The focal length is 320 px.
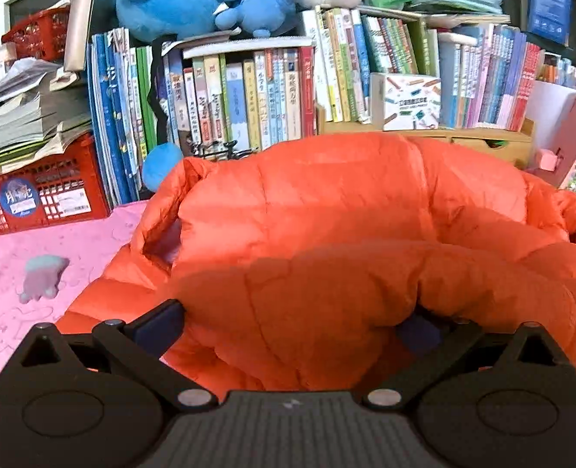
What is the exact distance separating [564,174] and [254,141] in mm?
567

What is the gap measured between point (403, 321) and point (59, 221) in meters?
0.557

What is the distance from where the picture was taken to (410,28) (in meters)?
0.474

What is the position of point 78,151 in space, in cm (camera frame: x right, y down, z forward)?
(-31.8, -12.3, 40.6)

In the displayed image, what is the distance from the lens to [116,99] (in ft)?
1.307

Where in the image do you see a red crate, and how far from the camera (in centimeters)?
[27,196], 42.5 centimeters

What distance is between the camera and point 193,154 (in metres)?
0.492

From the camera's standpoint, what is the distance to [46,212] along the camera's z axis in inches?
17.52

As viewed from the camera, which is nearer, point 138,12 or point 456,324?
point 456,324

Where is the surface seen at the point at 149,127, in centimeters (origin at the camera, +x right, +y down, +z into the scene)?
(-21.2, -16.3, 44.5)

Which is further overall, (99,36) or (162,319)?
(99,36)

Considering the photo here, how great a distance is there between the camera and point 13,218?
1.427 ft

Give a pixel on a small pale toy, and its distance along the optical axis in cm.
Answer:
[40,276], 31.7 cm

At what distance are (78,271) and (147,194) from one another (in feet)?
0.588

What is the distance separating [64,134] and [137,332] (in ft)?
1.277

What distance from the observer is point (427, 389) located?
63mm

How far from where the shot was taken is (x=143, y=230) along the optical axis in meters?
0.261

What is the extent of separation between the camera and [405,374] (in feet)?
0.223

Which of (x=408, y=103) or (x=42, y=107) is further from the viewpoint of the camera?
(x=408, y=103)

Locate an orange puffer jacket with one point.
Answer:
(335, 222)
